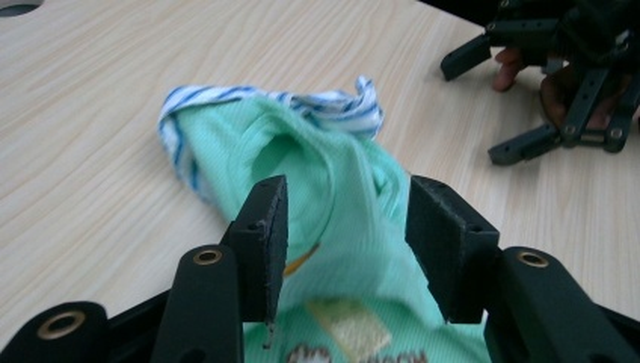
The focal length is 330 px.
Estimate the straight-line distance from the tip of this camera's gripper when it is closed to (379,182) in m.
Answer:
0.084

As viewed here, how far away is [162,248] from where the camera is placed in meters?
0.172

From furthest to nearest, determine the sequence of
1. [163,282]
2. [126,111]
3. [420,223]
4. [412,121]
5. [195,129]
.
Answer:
[412,121], [126,111], [195,129], [163,282], [420,223]

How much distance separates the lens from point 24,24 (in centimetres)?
24.6

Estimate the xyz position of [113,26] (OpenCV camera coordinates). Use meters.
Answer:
(-0.166, -0.125, 0.261)

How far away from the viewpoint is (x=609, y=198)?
0.794 feet

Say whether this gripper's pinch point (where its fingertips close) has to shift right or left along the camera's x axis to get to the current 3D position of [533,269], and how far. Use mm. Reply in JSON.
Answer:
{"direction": "right", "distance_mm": 33}

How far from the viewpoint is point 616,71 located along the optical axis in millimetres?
208

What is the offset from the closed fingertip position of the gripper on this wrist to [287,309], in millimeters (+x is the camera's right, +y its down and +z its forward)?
(-26, 56, 49)

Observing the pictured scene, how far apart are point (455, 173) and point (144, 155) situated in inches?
8.16

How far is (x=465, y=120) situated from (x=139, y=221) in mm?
244

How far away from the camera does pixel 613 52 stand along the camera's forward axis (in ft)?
0.652

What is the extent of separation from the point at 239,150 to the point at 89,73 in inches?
5.48

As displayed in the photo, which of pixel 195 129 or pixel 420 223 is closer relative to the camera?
pixel 420 223

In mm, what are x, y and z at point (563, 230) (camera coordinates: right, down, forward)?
(165, 33, 220)

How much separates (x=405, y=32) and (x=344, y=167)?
0.734 ft

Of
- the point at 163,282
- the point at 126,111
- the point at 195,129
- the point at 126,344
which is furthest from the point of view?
the point at 126,111

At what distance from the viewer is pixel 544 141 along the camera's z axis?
0.211 m

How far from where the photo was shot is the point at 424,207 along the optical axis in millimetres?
93

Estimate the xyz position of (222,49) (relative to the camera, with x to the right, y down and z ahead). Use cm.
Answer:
(-7.9, -10.8, 26.6)

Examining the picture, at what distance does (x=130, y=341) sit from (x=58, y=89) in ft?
0.751

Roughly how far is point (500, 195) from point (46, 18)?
0.366 metres

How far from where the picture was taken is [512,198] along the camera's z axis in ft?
0.749

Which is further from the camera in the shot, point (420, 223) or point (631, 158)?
point (631, 158)

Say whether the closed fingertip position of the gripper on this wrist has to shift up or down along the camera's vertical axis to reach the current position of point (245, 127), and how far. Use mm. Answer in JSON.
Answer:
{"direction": "up", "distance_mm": 39}

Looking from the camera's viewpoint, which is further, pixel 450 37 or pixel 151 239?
pixel 450 37

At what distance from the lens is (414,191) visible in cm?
10.1
